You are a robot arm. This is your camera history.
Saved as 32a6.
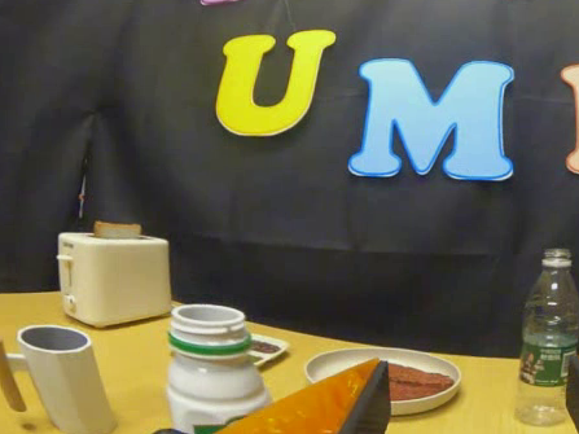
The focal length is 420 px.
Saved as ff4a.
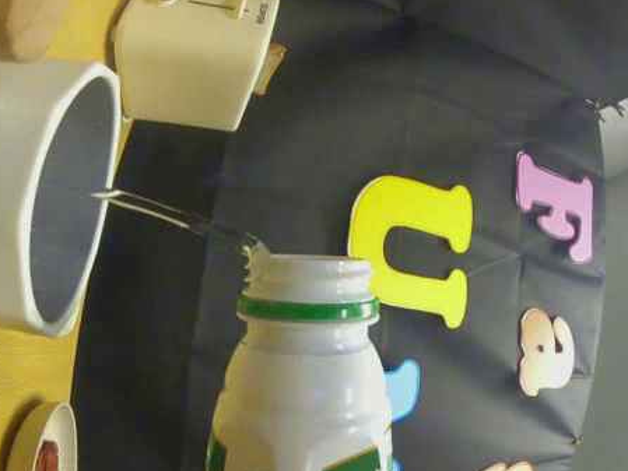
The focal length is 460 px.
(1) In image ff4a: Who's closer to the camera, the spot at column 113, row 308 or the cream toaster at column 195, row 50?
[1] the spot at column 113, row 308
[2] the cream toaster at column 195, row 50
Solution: 2
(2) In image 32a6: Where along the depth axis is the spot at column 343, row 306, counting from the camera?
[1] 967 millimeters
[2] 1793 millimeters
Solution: 1
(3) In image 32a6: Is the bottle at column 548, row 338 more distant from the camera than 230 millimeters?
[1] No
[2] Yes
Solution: 2
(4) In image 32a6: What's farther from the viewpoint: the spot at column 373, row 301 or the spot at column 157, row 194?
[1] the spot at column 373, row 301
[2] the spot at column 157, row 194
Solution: 2
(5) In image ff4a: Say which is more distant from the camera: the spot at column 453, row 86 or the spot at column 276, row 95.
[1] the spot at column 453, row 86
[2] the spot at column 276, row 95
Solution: 1
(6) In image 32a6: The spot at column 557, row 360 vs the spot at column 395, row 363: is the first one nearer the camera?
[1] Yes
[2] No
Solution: 1
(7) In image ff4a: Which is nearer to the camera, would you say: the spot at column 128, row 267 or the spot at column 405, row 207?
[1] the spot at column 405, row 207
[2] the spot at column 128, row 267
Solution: 2
